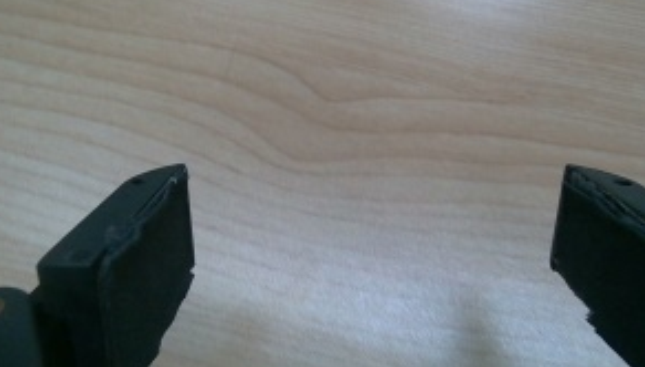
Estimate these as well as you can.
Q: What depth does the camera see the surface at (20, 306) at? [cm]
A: Roughly 6.3cm.
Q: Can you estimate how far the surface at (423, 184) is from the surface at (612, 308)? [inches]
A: About 2.8in.
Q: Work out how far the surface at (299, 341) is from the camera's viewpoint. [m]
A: It's about 0.125m away.
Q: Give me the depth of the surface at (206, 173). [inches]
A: The surface at (206, 173) sits about 5.9in away.
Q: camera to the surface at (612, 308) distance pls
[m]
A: That's 0.081m.
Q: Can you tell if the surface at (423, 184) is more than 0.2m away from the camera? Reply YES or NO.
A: NO.
